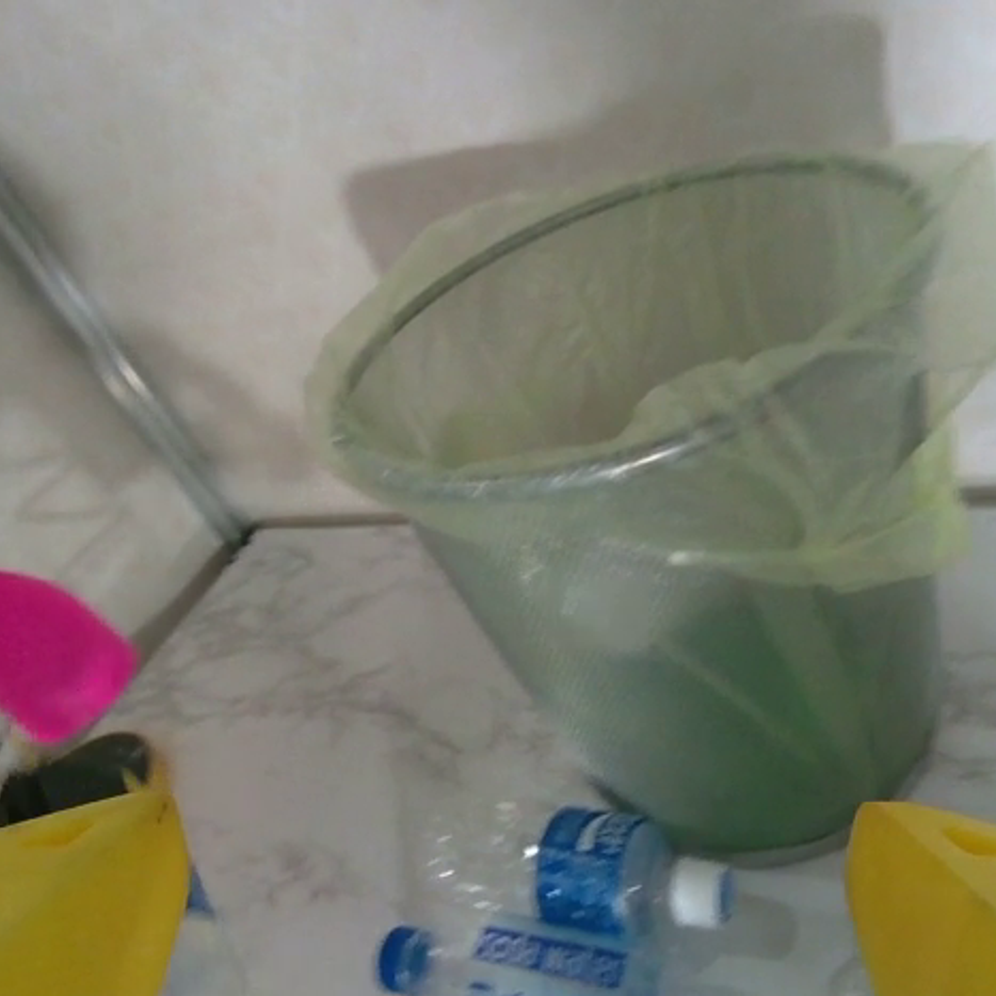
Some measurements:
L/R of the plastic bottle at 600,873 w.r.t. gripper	right
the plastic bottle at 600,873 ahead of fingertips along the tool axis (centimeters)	22.4
